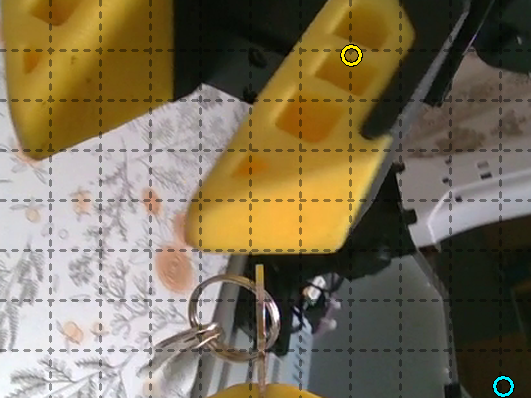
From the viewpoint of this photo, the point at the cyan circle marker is 311.1 cm away.
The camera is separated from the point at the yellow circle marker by 9.9 cm.
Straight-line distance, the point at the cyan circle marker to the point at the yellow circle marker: 356.7 cm.
